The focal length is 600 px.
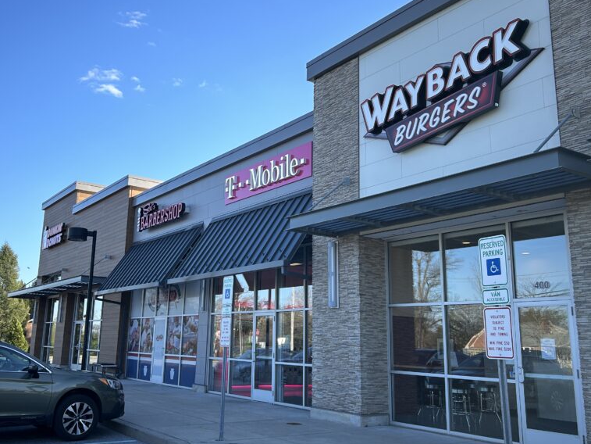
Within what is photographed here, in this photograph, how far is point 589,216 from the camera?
8757 mm

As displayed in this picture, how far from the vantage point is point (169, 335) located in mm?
20344

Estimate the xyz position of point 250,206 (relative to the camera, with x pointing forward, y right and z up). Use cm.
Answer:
(1728, -130, 44)

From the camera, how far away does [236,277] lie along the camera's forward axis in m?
17.7

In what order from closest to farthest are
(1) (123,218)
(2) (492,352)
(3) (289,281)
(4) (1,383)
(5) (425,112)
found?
1. (2) (492,352)
2. (4) (1,383)
3. (5) (425,112)
4. (3) (289,281)
5. (1) (123,218)

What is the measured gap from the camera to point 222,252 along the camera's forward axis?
16.3 metres

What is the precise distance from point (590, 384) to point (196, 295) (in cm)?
1299

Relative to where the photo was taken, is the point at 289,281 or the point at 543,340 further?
the point at 289,281

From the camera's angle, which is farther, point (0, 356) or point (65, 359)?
point (65, 359)

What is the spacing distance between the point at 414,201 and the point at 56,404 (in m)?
6.87

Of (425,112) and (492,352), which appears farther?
(425,112)

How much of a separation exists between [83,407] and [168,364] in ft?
33.1

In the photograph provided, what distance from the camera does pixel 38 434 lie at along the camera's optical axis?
34.7 feet

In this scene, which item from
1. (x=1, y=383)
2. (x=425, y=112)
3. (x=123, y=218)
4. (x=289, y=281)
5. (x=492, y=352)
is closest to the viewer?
(x=492, y=352)

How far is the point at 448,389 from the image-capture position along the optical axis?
37.3 ft

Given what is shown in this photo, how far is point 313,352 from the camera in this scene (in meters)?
13.3

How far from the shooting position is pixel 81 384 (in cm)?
1018

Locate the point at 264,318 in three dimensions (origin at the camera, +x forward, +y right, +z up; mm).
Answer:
(16161, -853, -2604)

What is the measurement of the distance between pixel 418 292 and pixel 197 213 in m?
9.70

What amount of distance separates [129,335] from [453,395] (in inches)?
595

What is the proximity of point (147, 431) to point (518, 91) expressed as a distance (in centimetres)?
853

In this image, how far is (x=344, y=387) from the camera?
12.3 metres

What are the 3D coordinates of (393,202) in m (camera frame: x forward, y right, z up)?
(10.26, 1.65, 0.33)
